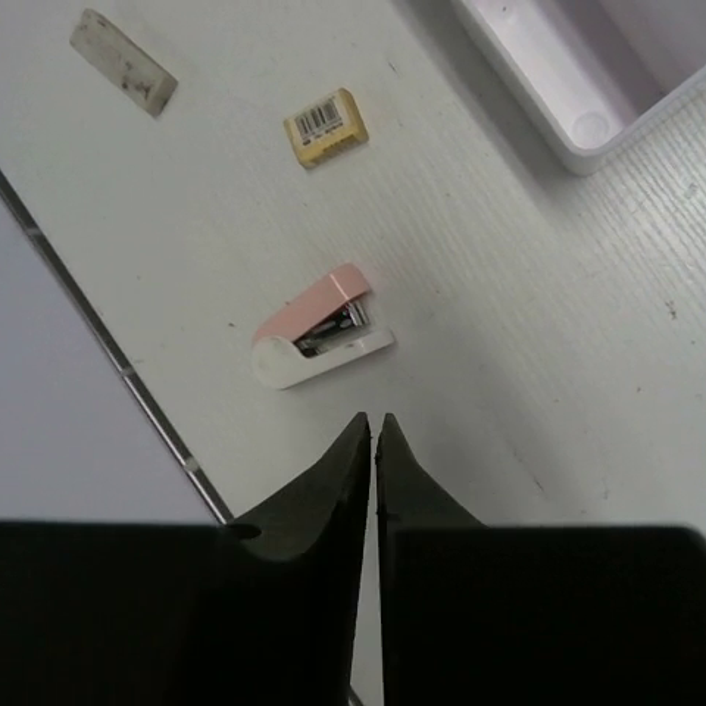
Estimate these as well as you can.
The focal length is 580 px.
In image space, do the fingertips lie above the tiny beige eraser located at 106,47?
no
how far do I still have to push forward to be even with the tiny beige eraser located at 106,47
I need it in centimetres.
21.2 centimetres
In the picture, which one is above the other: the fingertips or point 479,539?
the fingertips
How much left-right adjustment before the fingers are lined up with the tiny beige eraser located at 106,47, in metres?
left: 0.138 metres
